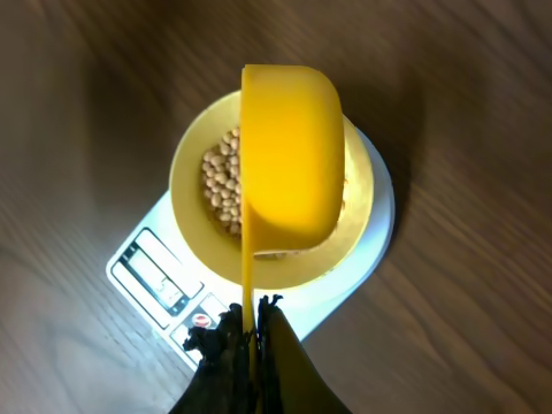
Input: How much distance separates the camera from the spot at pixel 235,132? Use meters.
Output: In camera coordinates, the spot at pixel 235,132 has a depth of 0.242 meters.
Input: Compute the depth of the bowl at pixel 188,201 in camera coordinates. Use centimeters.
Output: From where the picture was taken, the bowl at pixel 188,201 is about 23.4 centimeters away.
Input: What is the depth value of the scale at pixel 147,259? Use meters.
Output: The scale at pixel 147,259 is at a depth of 0.292 meters.
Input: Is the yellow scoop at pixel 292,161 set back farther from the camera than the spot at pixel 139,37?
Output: nope
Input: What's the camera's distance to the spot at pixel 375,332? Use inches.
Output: Seen from the camera, the spot at pixel 375,332 lies at a depth of 11.5 inches.
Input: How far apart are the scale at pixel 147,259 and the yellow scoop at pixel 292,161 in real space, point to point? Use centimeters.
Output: Going straight from the scale at pixel 147,259 to the yellow scoop at pixel 292,161 covers 22.8 centimeters.
